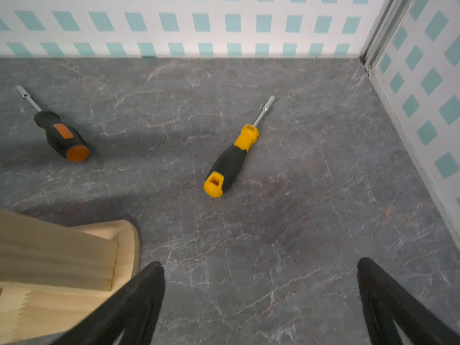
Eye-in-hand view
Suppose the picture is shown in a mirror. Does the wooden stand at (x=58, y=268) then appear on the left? no
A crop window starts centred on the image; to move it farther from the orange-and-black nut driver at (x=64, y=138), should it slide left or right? right
